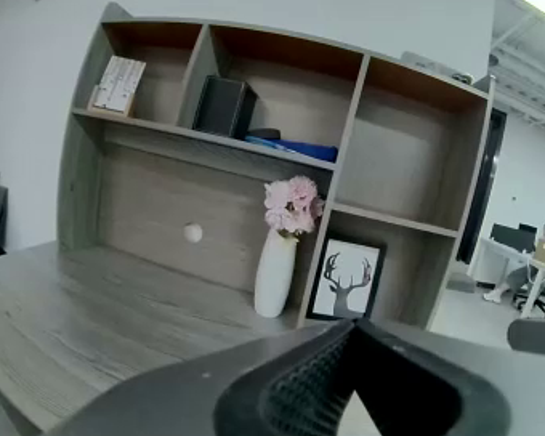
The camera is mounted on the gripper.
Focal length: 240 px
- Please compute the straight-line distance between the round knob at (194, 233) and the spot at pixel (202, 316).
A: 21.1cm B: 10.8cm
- A
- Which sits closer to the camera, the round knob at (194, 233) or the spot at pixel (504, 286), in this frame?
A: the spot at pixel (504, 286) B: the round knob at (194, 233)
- B
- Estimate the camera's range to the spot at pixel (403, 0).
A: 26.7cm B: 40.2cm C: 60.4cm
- B
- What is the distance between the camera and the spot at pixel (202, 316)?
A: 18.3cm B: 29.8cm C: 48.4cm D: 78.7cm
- C
